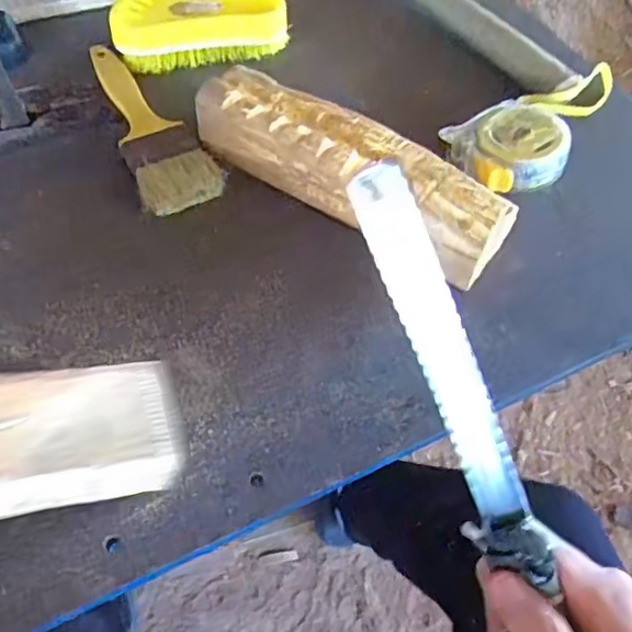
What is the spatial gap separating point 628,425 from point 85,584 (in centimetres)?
113.0

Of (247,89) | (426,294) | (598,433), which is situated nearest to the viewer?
(426,294)

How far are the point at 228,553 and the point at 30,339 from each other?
733 millimetres

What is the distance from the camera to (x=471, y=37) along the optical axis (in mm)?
502

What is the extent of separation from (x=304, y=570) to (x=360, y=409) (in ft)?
2.467

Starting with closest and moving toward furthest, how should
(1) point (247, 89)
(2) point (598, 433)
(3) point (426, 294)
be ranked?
(3) point (426, 294) → (1) point (247, 89) → (2) point (598, 433)

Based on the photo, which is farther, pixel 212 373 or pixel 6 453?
pixel 212 373

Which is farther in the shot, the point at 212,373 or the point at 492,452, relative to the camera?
the point at 212,373

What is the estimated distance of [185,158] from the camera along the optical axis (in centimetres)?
41.0

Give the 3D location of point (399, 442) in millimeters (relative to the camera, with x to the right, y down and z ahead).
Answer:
(42, 63, 324)

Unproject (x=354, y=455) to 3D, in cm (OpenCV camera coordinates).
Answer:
(1.9, 6.9, 31.9)

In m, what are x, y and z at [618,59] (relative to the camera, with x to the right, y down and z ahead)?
(0.819, -0.695, 1.752)

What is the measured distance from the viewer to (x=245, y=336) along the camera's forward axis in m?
0.355

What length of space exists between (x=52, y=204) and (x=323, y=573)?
78.6 centimetres

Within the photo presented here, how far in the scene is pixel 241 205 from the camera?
409mm

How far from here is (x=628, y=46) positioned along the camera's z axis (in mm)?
1772

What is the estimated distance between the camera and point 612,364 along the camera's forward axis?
4.085 ft

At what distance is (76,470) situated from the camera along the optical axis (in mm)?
264

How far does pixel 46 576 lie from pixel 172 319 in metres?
0.141

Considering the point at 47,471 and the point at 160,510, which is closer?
the point at 47,471

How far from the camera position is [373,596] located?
0.991m

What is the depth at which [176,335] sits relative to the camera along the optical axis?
1.155 ft

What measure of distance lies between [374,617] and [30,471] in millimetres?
846
